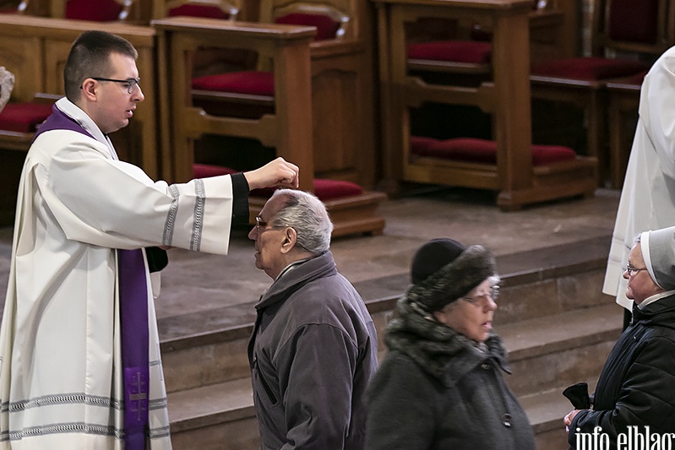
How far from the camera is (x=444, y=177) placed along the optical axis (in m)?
14.7

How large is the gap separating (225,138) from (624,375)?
808cm

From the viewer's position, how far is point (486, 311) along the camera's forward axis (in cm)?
527

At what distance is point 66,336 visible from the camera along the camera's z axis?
266 inches

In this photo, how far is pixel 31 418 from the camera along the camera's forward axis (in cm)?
677

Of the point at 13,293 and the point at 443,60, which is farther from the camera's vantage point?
the point at 443,60

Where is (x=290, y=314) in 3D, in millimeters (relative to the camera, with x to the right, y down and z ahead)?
(-110, 208, 6049)

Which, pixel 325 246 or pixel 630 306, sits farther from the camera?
pixel 630 306

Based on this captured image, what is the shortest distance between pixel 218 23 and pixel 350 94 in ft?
5.05

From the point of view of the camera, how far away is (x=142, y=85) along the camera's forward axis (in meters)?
13.3

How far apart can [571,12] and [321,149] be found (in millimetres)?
3073

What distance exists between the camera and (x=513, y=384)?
10.5 meters

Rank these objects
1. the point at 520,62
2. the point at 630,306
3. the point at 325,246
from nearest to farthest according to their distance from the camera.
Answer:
the point at 325,246, the point at 630,306, the point at 520,62

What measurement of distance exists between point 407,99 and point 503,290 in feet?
12.2

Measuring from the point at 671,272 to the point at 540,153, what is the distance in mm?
8287

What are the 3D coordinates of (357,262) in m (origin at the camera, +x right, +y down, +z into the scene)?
(0.10, 0.18, 12.31)

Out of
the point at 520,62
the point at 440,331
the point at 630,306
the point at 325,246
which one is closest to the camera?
the point at 440,331

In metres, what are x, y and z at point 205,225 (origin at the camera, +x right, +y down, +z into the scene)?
(-0.34, 0.00, 6.72)

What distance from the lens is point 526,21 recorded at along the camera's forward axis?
14.3m

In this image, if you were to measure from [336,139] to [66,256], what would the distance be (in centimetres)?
764

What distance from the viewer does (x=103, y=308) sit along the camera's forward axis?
6.78m

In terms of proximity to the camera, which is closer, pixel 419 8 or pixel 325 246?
pixel 325 246

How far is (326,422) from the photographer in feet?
19.1
